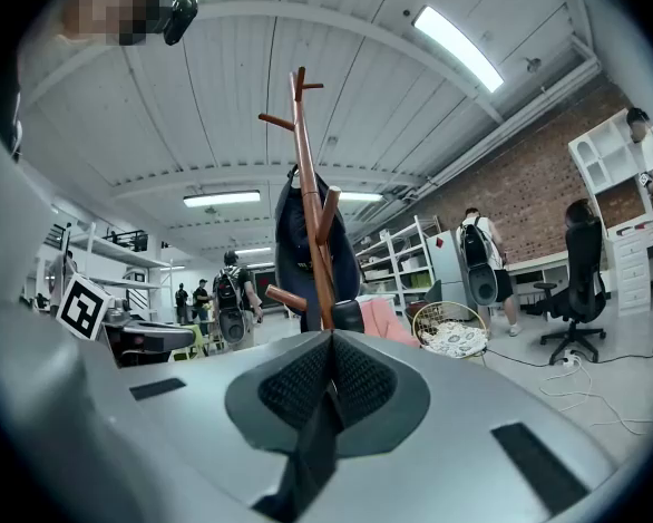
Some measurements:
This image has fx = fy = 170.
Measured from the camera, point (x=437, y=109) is 143 cm away.
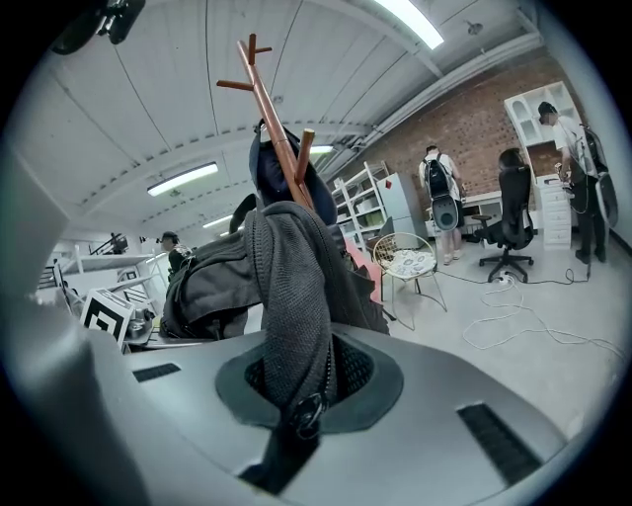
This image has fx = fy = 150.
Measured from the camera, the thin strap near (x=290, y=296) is 8 cm away.
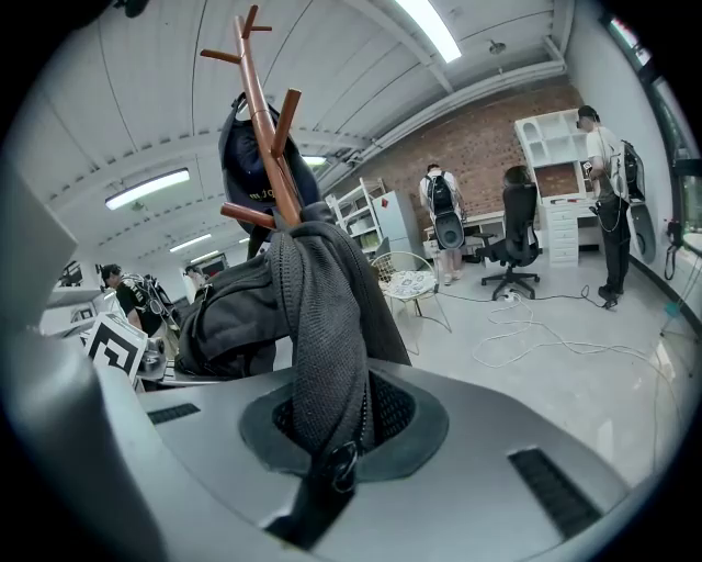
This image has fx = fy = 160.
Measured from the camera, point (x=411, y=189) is 284 cm away.
